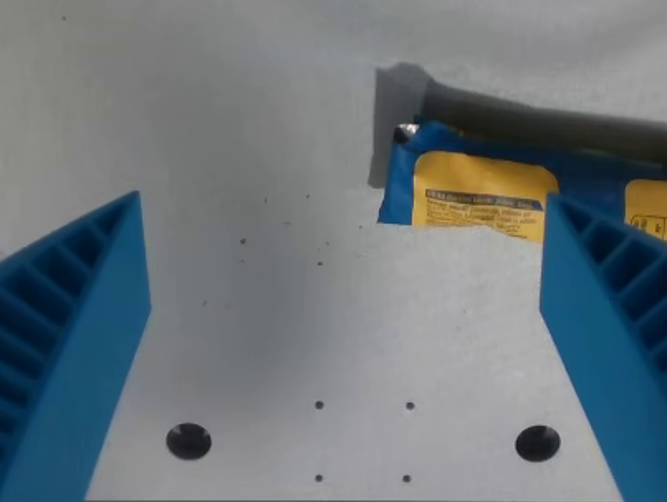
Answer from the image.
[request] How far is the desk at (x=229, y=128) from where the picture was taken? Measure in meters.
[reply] Maybe 0.345 meters.
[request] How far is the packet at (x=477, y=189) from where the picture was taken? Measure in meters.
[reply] Maybe 0.323 meters.
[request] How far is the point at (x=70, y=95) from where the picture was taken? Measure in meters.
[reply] Maybe 0.339 meters.
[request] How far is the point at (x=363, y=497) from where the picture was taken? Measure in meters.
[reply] Maybe 0.424 meters.
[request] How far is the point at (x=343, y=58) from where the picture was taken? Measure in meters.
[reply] Maybe 0.333 meters.
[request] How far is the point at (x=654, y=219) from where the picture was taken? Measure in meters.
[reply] Maybe 0.324 meters.
